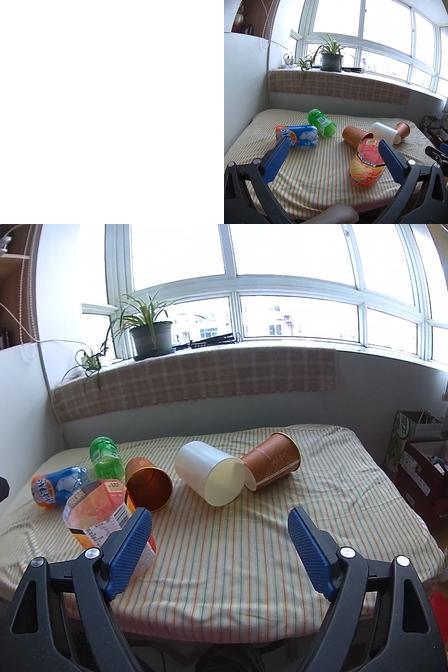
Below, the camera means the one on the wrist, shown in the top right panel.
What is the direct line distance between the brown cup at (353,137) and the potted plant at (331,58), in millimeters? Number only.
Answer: 500
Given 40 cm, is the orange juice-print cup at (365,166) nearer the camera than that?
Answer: Yes.
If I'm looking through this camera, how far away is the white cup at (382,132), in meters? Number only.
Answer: 0.316
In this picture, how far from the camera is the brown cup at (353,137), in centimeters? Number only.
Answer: 30.0
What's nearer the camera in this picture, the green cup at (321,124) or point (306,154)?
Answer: point (306,154)
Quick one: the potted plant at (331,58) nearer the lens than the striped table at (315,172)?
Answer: No.
